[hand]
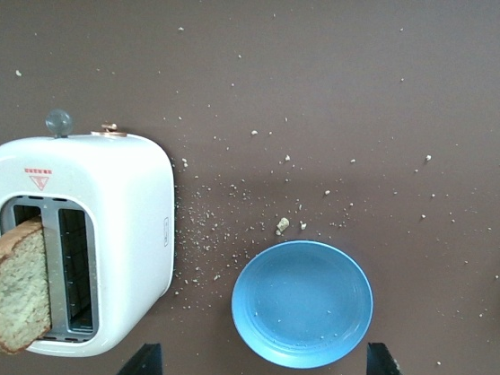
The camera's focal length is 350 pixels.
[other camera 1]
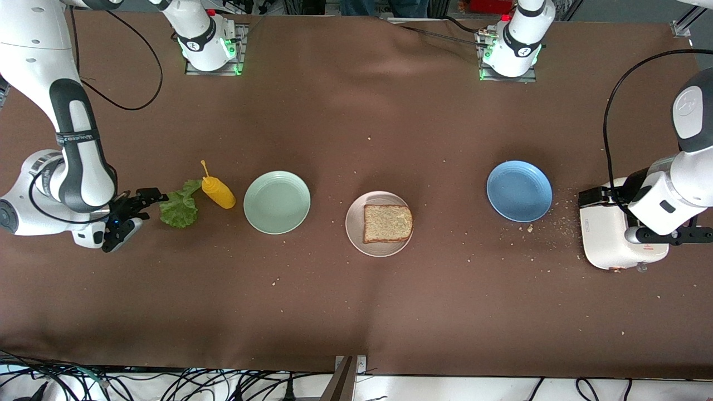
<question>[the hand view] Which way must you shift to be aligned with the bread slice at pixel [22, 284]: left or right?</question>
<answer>Looks like left.</answer>
